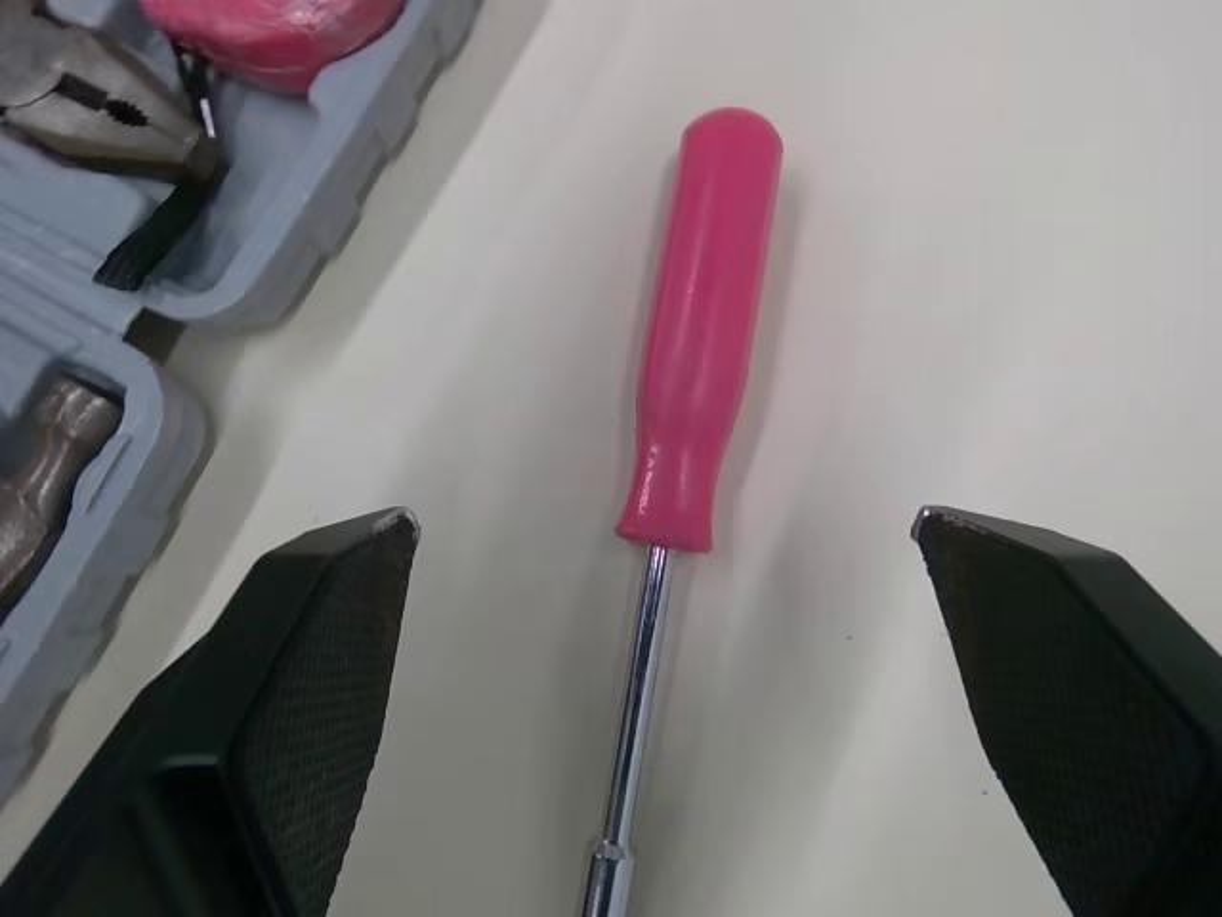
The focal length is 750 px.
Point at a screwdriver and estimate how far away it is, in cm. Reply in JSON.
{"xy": [711, 277], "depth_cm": 14.0}
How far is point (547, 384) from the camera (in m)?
0.156
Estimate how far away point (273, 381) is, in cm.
15.7
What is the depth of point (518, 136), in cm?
16.4
